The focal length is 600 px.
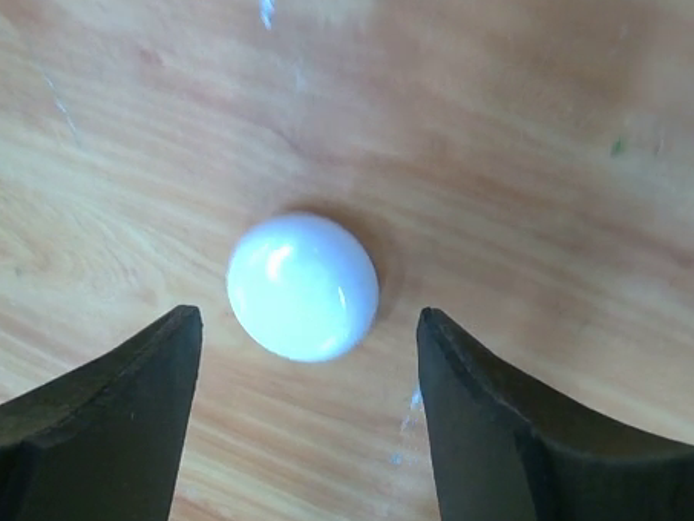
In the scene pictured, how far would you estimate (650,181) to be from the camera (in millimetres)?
160

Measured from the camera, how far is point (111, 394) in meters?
0.09

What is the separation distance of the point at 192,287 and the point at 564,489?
178mm

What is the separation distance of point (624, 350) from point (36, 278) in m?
0.22

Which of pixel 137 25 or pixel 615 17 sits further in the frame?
pixel 137 25

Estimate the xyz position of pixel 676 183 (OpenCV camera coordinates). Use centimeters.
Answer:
(8.7, -2.1, 15.8)

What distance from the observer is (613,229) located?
0.17 meters

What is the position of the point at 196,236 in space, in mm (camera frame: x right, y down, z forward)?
(-53, -8, 210)

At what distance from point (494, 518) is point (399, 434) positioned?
0.14m

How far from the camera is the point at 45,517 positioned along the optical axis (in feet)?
0.23

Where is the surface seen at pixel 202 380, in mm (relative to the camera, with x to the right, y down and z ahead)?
(-58, 48, 238)

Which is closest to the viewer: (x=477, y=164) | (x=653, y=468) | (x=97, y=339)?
(x=653, y=468)

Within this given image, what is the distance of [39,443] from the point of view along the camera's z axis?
0.230ft

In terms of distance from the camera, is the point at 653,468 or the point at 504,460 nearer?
the point at 653,468

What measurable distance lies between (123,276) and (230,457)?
0.09 meters

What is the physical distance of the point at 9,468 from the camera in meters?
0.06

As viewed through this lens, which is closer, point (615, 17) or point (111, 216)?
point (615, 17)

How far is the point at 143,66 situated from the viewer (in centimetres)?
18.9

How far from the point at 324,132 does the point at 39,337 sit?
0.541ft

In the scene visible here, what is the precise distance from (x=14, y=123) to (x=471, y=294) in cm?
17.4

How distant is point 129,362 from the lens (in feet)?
0.35

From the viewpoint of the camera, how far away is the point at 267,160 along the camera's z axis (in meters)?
0.19

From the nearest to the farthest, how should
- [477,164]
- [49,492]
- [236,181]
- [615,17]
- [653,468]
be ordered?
[653,468] → [49,492] → [615,17] → [477,164] → [236,181]
